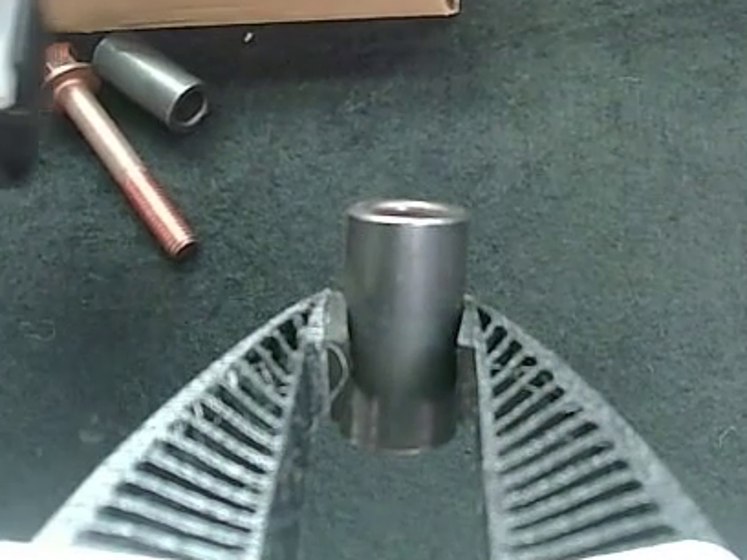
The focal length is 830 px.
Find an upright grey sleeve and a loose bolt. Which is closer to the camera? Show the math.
Upright grey sleeve: at (405, 290), depth ~ 12.2 cm
Loose bolt: at (118, 160), depth ~ 24.8 cm
Depths: 12.2 < 24.8
Closer: upright grey sleeve
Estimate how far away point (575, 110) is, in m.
0.249
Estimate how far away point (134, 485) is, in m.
0.089
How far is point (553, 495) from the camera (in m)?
0.090
